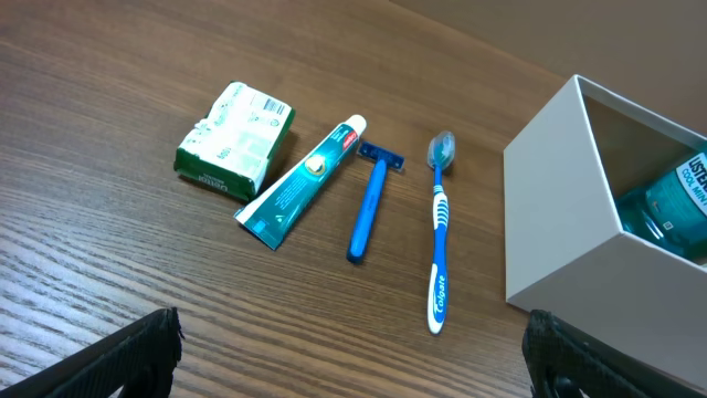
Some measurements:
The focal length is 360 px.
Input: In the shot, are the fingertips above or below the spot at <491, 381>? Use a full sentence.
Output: In the shot, the fingertips are above the spot at <491, 381>.
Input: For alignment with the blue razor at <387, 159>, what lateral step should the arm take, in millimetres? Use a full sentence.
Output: The arm's lateral step to align the jaws with the blue razor at <387, 159> is 28 mm to the right.
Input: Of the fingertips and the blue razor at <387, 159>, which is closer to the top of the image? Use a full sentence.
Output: The blue razor at <387, 159> is closer to the top edge than the fingertips.
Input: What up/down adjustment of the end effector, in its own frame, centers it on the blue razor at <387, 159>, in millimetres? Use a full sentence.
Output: In the gripper's frame, the vertical correction needed to align with the blue razor at <387, 159> is 33 mm down.
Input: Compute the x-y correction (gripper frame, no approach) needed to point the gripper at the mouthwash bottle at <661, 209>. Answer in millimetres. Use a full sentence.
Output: To center the mouthwash bottle at <661, 209> on the tool axis, the gripper moves 279 mm to the right and 77 mm down.
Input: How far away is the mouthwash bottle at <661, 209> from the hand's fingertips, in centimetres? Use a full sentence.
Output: The mouthwash bottle at <661, 209> is located 36.1 cm from the end effector's fingertips.
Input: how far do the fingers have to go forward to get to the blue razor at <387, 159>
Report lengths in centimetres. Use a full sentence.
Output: The forward offset of the blue razor at <387, 159> from the gripper's fingertips along the approach axis is 22.2 cm.
